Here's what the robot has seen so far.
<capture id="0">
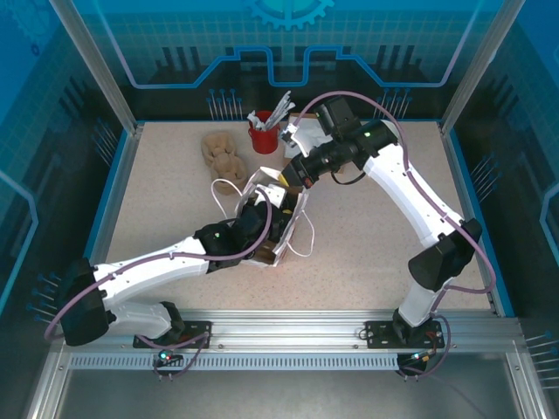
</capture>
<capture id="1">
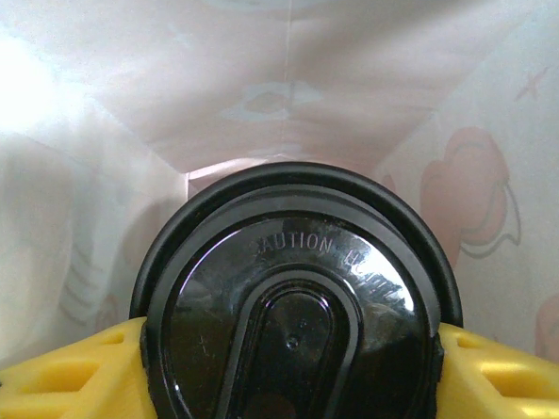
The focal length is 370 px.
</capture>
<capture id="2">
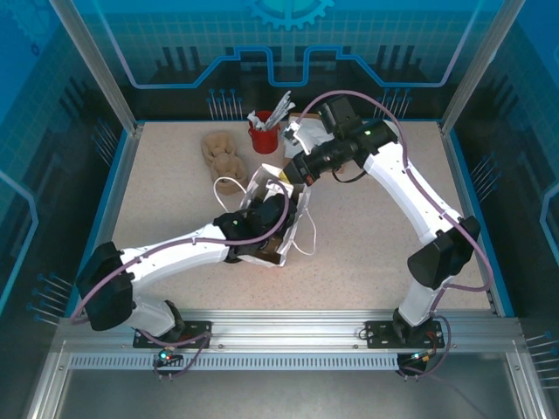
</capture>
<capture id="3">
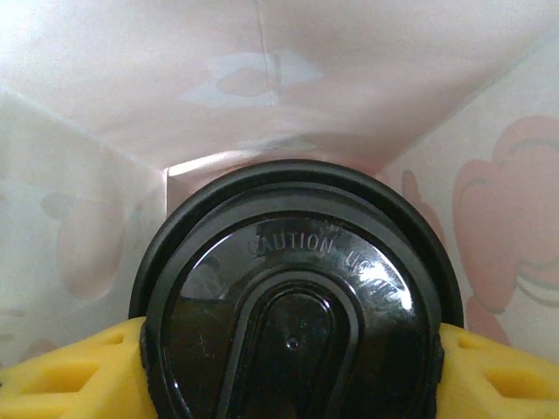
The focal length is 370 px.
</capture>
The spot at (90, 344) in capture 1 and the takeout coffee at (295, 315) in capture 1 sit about 4 centimeters from each other.
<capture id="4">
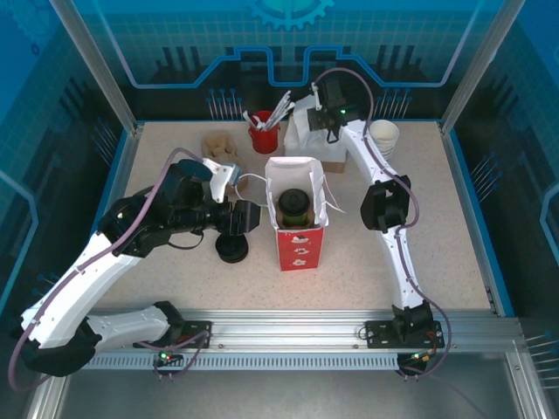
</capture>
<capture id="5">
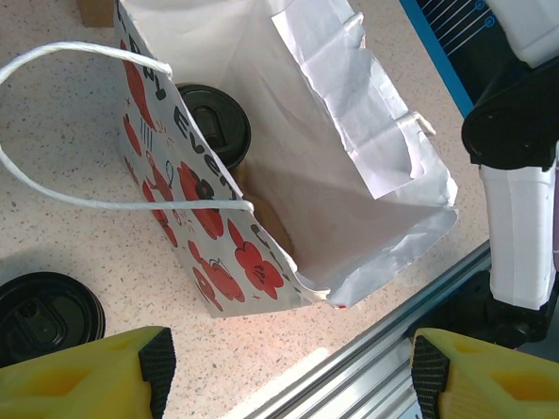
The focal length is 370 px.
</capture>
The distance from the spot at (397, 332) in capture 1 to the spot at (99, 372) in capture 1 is 6 centimeters.
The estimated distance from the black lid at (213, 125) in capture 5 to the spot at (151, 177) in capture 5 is 7 centimeters.
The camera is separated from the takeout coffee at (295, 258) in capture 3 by 8 centimeters.
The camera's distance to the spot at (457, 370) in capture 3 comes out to 7 centimeters.
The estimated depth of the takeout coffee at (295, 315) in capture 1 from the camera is 8 centimeters.
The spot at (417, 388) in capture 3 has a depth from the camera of 8 centimeters.
